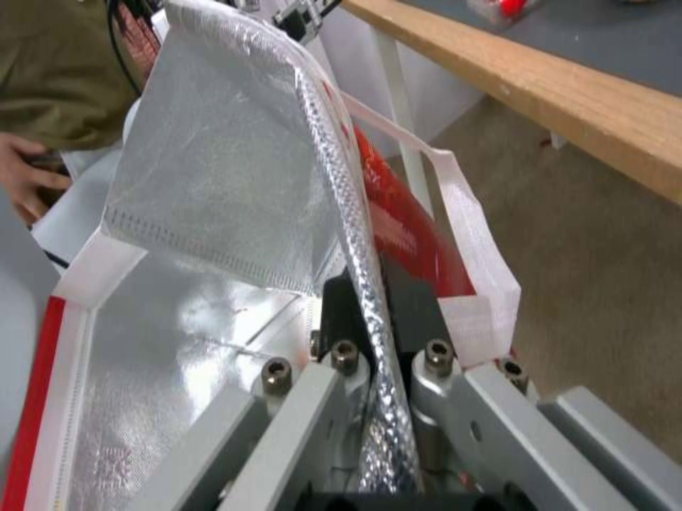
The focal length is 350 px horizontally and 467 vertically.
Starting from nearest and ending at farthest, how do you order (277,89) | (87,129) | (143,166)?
1. (277,89)
2. (143,166)
3. (87,129)

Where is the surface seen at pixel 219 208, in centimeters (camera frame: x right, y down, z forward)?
(-7.5, -2.3, 21.0)

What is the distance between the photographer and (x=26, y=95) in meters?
0.612

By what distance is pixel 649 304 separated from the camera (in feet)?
2.661

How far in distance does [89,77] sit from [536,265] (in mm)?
1135

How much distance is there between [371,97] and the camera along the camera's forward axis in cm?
144.8

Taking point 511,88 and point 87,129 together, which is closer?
point 511,88

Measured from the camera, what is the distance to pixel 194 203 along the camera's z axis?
0.208 m

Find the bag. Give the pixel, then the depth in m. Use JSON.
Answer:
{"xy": [214, 177], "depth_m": 0.205}

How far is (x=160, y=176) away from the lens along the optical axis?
0.199 meters

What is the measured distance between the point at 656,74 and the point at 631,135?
0.046 metres

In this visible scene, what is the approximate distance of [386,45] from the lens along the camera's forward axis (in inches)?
33.87

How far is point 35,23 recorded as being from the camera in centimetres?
58.5

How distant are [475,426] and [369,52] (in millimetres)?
1422

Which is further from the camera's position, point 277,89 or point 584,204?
point 584,204

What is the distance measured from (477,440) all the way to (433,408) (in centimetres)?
1.4

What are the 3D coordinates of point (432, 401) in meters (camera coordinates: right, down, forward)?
(0.024, 0.028, 0.090)

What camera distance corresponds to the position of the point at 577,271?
3.061 ft
